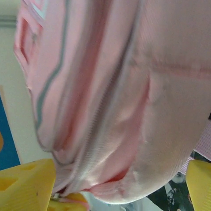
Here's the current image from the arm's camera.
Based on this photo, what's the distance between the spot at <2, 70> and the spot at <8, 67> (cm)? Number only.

2.5

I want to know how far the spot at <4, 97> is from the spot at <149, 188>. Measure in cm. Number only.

73.1

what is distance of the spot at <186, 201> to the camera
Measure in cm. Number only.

18.9

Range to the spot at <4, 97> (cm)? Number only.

69.6

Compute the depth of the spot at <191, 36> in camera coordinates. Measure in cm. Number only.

8.0

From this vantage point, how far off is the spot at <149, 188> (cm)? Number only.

10.0

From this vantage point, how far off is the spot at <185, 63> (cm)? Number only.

8.3

